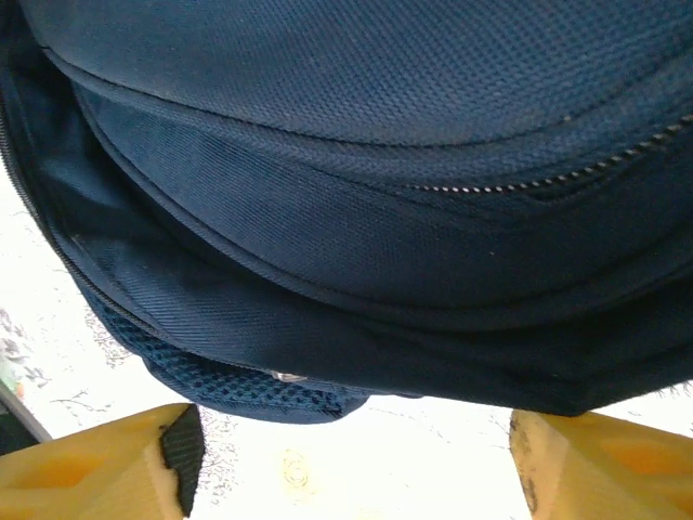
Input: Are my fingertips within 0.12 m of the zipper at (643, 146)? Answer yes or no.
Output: yes
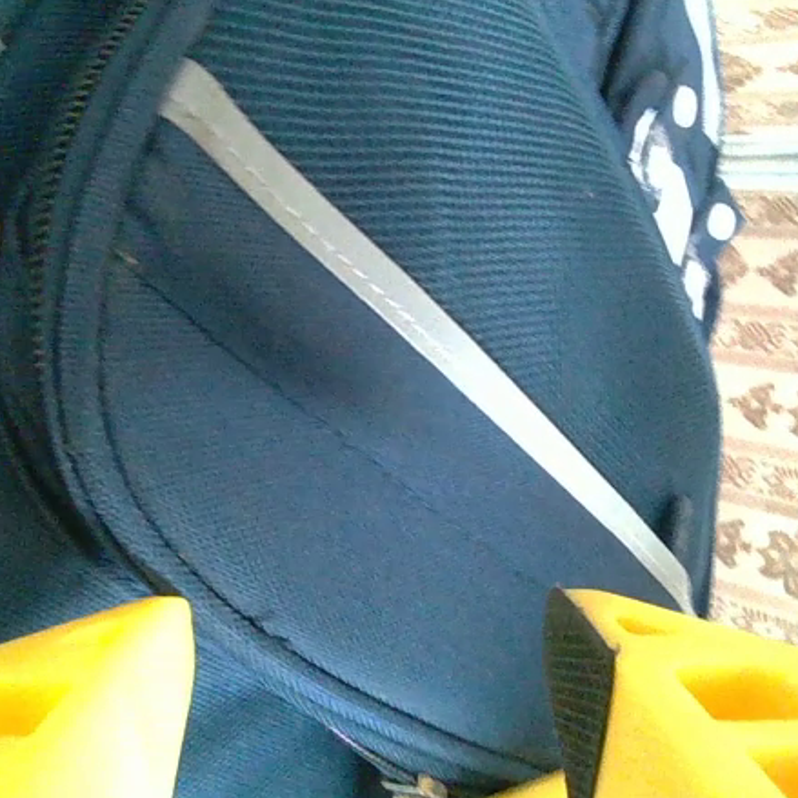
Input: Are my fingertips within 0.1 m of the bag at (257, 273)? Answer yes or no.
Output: yes
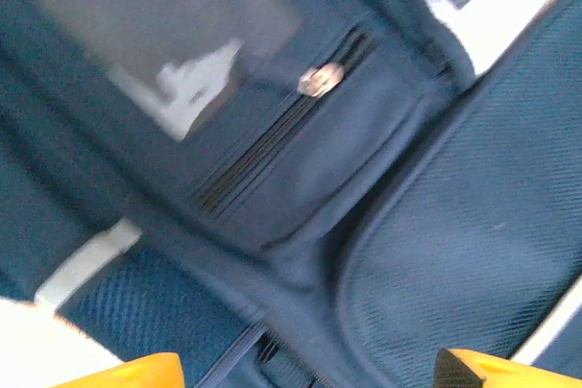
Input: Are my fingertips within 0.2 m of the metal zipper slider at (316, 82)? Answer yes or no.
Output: yes
